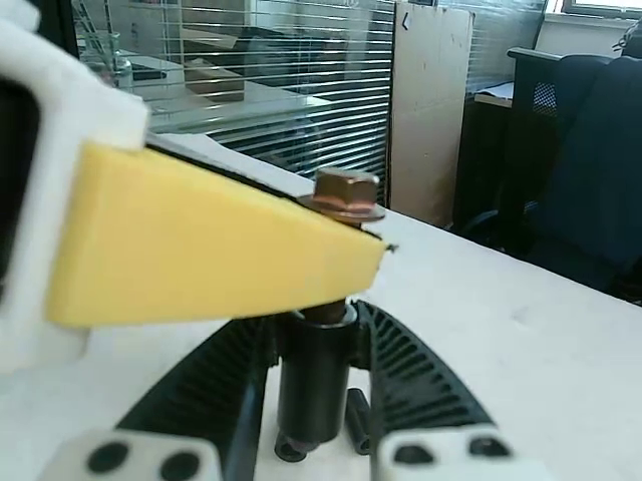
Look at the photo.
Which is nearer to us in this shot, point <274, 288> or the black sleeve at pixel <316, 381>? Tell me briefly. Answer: Going with point <274, 288>.
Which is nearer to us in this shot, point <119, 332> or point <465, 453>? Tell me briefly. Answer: Going with point <465, 453>.
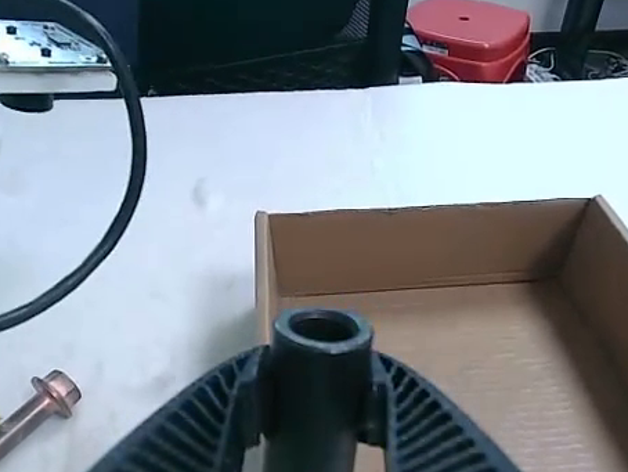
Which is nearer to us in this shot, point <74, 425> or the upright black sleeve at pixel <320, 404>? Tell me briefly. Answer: Going with the upright black sleeve at pixel <320, 404>.
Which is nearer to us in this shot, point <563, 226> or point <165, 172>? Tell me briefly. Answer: Going with point <563, 226>.
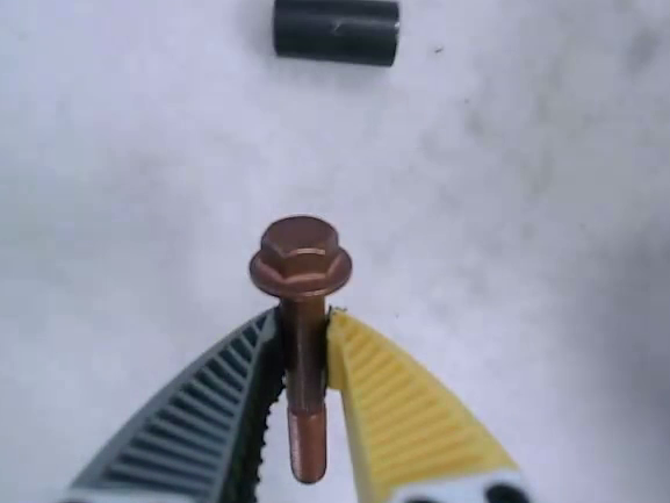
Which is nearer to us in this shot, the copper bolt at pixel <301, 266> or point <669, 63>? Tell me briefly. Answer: Going with the copper bolt at pixel <301, 266>.
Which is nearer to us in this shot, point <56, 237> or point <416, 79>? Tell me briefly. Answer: Going with point <416, 79>.
